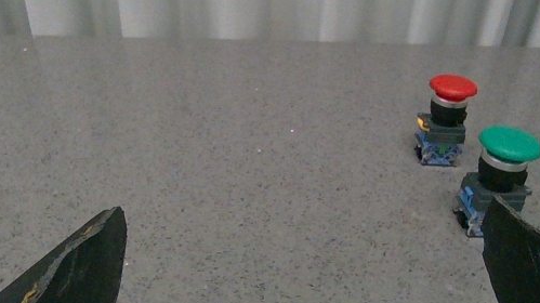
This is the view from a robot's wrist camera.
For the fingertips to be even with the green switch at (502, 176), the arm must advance 6.0 inches.
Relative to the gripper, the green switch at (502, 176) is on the right.
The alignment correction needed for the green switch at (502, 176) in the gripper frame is 6.1 inches right and 4.0 inches down.
